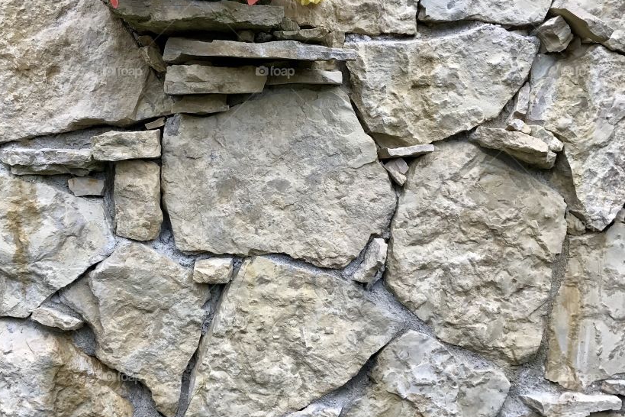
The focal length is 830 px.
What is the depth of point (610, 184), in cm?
148.7
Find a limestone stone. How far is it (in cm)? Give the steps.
Location: (276, 179)
Endpoints: (162, 176), (389, 183)
Apparent span = sqrt((389 - 162)^2 + (183 - 176)^2) = 227 px
Physical span ≈ 39.2 cm
Distance from the camera = focal length * physical span / apparent span = 830 * 39.2 / 227 = 143.3 cm
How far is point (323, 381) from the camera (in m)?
1.445
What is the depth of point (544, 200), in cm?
147.5
